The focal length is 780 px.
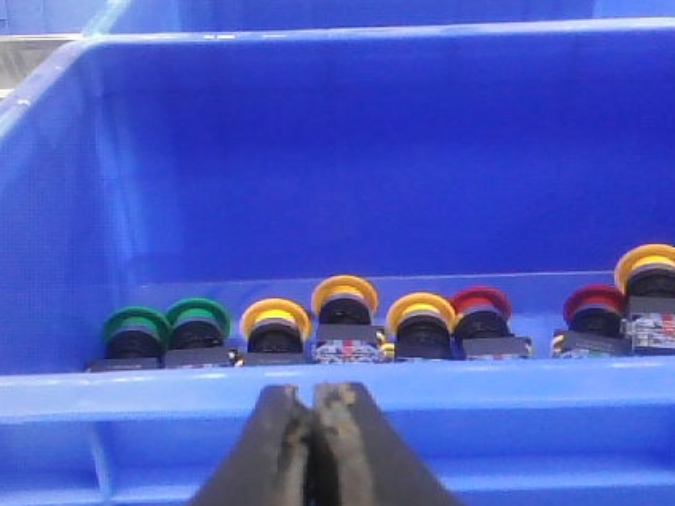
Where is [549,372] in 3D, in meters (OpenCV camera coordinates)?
(0.046, 0.026, 0.174)

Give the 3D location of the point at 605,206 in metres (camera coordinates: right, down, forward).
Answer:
(0.161, -0.028, 0.483)

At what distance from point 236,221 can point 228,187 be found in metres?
0.023

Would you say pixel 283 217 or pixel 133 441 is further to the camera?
pixel 283 217

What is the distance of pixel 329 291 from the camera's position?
44.6 centimetres

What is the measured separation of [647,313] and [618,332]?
0.029m

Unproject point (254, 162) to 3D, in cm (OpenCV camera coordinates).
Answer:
(-4.9, -5.3, 45.9)

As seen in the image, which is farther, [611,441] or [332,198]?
[332,198]

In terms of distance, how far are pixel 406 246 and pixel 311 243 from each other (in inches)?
2.29

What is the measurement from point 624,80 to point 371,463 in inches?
16.25

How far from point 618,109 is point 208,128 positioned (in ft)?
0.765

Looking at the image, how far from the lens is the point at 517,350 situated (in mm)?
403

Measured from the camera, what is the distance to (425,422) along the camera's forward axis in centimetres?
17.4

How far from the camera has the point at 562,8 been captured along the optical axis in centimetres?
72.9

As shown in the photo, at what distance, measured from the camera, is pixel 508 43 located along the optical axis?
0.439 metres

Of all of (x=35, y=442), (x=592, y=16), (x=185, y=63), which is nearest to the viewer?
(x=35, y=442)

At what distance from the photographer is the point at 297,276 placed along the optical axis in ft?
1.630

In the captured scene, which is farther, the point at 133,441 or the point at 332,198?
the point at 332,198

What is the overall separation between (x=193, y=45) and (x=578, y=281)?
276 millimetres

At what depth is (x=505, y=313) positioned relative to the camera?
43.7 cm

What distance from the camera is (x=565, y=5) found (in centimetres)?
72.8

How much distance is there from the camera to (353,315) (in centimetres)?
42.3

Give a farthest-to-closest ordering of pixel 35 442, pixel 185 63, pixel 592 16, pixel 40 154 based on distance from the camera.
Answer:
pixel 592 16 > pixel 185 63 > pixel 40 154 > pixel 35 442
